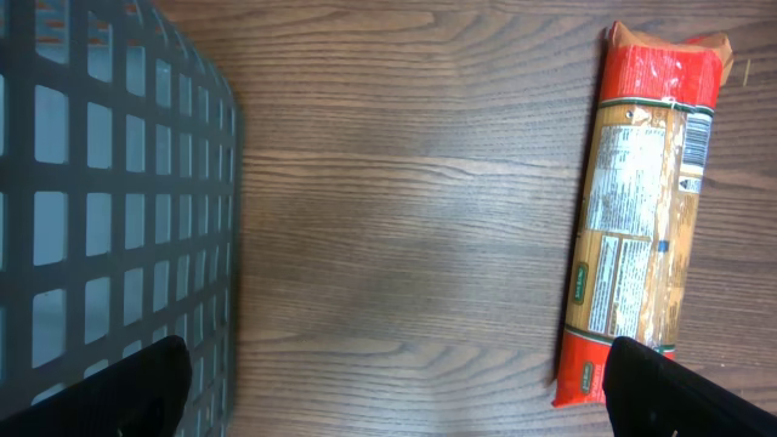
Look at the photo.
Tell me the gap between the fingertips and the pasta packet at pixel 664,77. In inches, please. 12.4 inches, roughly.
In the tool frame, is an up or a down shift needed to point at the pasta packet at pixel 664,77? Move the gripper up.
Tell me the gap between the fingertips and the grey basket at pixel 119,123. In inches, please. 7.1 inches, roughly.
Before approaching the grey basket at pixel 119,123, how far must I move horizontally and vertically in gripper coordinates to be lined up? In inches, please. Go 5.2 inches to the left and 1.2 inches up.
